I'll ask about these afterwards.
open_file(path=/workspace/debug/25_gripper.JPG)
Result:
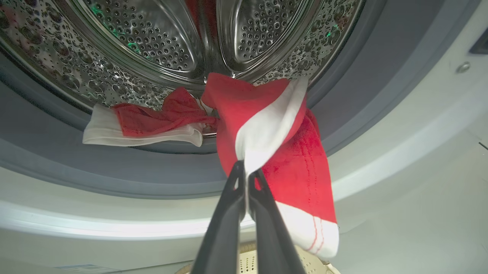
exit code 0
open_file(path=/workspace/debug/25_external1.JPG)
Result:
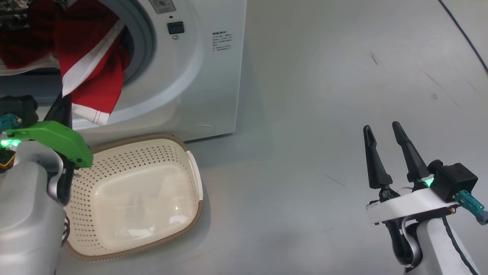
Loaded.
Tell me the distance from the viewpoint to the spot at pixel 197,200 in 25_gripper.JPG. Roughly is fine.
around 162 millimeters

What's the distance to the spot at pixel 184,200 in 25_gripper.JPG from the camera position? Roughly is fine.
around 156 millimeters

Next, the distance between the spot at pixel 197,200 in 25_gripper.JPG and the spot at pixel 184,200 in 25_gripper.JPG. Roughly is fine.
around 11 millimeters

